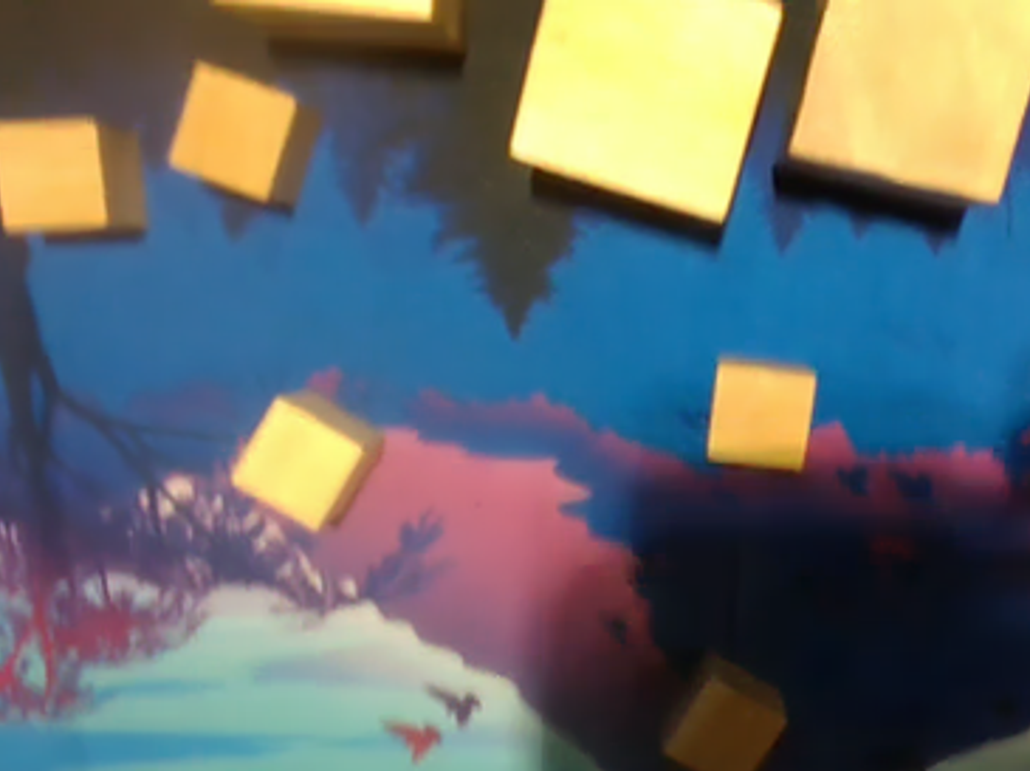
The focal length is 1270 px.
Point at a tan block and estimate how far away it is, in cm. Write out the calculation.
Location: (66, 159)
Endpoints: (67, 120), (67, 232)
Apparent span = 232 - 120 = 112 px
Physical span ≈ 3.1 cm
Depth = focal length · physical span / apparent span = 1270 · 3.1 / 112 = 35.2 cm
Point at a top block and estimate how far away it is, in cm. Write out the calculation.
Location: (912, 131)
Endpoints: (813, 56), (1026, 111)
Apparent span = √((1026 - 813)² + (111 - 56)²) = 220 px
Physical span ≈ 5.8 cm
Depth = focal length · physical span / apparent span = 1270 · 5.8 / 220 = 33.5 cm
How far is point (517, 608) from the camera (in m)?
0.423
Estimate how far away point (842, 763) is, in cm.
43.7
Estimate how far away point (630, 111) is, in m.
0.338
